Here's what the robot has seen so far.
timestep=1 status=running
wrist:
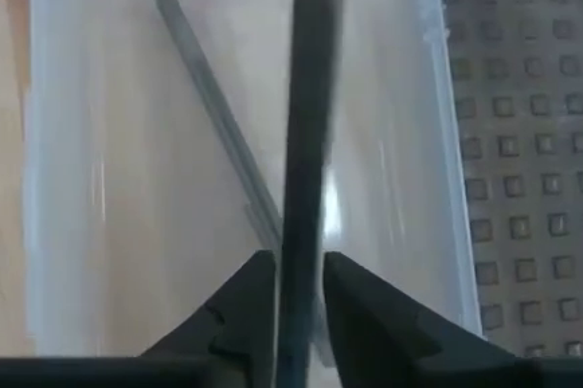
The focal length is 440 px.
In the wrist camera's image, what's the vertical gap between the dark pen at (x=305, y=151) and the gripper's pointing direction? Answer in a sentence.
The TCP, moving up or down in the tool frame to center on the dark pen at (x=305, y=151), needs to go 31mm up.

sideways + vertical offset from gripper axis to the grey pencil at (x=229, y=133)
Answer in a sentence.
For the TCP to aim directly at the grey pencil at (x=229, y=133), the required in-plane correction is 22mm to the left and 18mm up.

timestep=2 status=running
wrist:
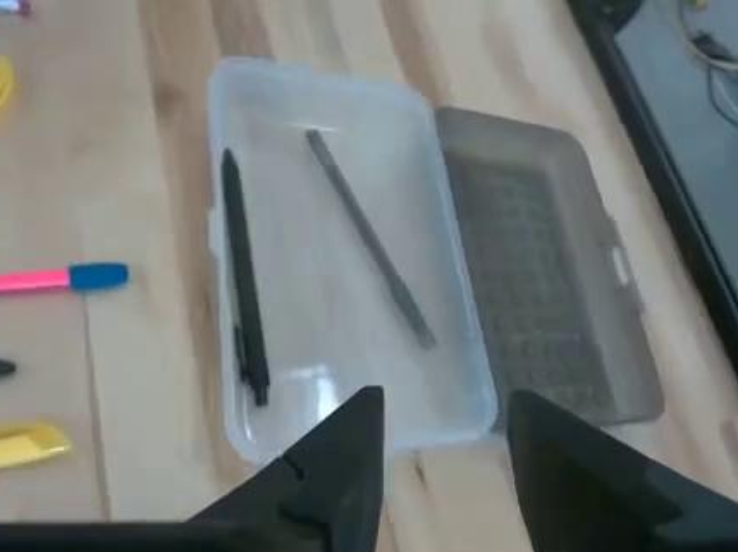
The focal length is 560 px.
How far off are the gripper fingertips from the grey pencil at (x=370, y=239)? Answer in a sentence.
Measured from the fingertips, the grey pencil at (x=370, y=239) is 228mm away.

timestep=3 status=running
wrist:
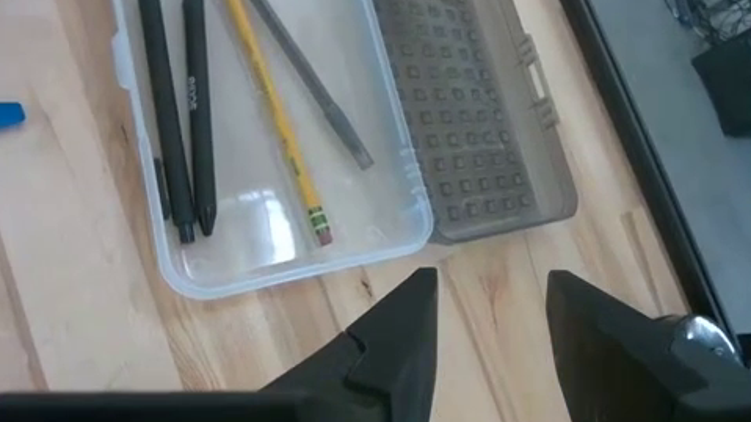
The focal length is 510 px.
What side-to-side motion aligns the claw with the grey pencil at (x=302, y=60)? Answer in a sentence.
With respect to the gripper tips, the lateral displacement of the grey pencil at (x=302, y=60) is 95mm to the left.

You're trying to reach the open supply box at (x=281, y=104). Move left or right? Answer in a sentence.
In the photo, the open supply box at (x=281, y=104) is found to the left of the gripper.

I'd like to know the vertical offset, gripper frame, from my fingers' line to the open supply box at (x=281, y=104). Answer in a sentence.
In the end effector frame, the vertical misalignment between the approach axis and the open supply box at (x=281, y=104) is 7mm up.

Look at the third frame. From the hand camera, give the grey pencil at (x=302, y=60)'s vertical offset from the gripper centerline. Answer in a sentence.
Looking through the wrist camera, the vertical separation between the gripper's forward line and the grey pencil at (x=302, y=60) is 28mm up.

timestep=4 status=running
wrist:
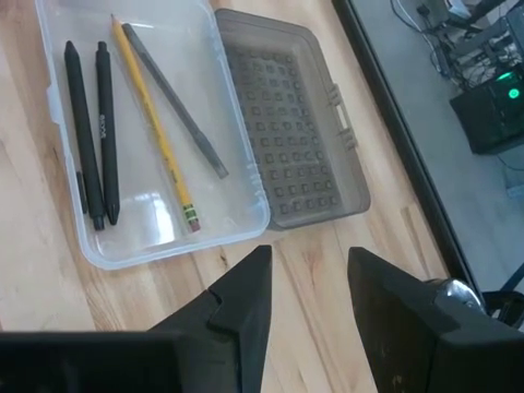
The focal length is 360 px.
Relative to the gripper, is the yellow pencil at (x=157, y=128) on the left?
Yes

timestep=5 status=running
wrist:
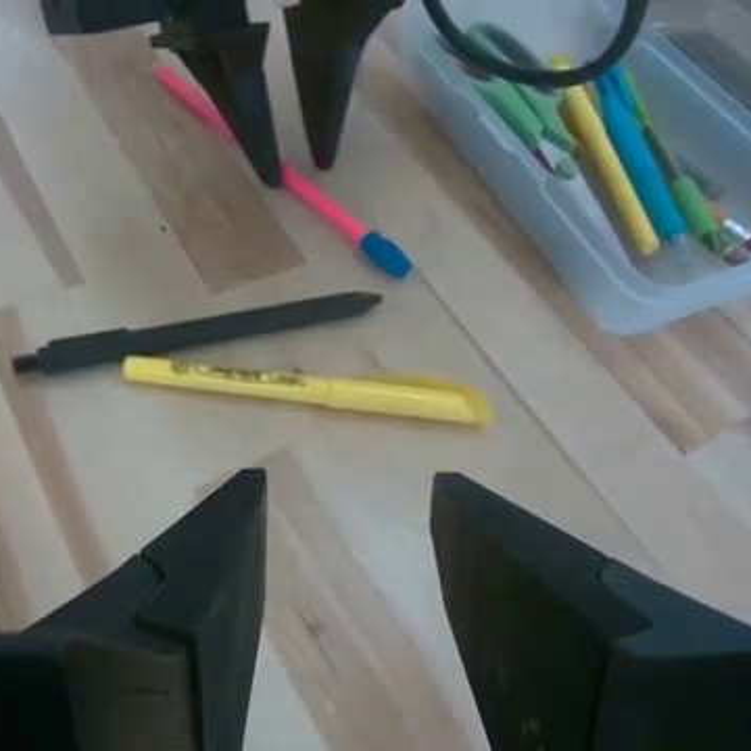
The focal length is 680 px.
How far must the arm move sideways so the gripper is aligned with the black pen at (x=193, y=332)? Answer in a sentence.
The left/right displacement of the black pen at (x=193, y=332) relative to the tool tip is 48mm to the left.

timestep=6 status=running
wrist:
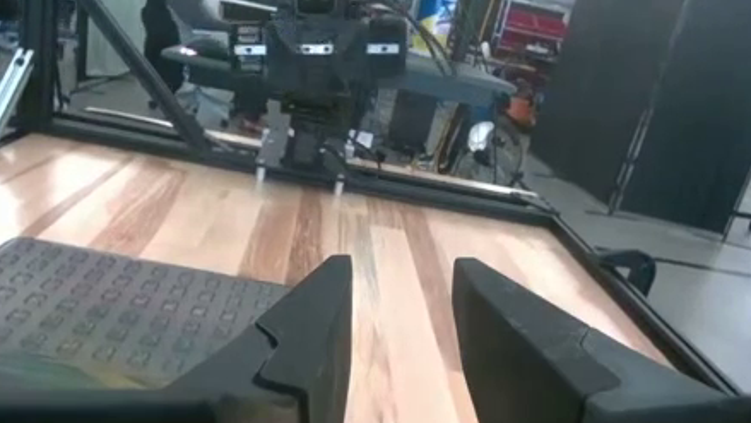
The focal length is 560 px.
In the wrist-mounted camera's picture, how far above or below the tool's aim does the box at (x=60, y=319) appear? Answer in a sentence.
The TCP, moving up or down in the tool frame to center on the box at (x=60, y=319), needs to go 112mm down.

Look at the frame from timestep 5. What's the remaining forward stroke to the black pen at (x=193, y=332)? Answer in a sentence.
Measured along the approach axis, the fingertips are short of the black pen at (x=193, y=332) by 153mm.

